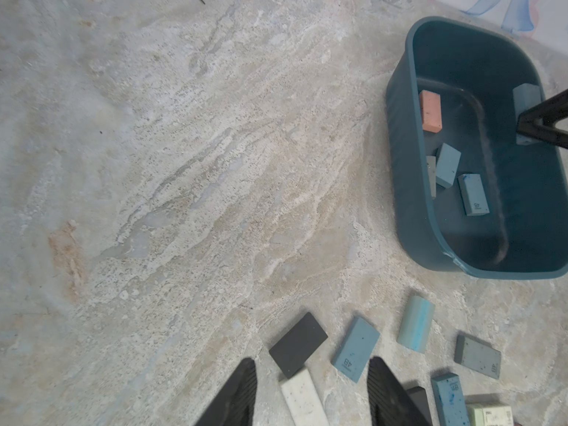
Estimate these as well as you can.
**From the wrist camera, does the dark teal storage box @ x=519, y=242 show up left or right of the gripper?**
Right

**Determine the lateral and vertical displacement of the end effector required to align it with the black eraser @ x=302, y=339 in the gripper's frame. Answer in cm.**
Left: 0.9 centimetres; down: 8.2 centimetres

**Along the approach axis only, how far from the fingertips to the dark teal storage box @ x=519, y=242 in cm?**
~16.9 centimetres

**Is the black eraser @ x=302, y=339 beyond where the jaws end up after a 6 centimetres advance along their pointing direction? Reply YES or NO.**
YES

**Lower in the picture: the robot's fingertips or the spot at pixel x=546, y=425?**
The spot at pixel x=546, y=425

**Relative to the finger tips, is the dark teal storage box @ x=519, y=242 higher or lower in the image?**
Higher

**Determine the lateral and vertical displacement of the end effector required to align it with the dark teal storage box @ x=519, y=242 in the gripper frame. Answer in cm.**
Right: 22.2 centimetres; down: 4.8 centimetres

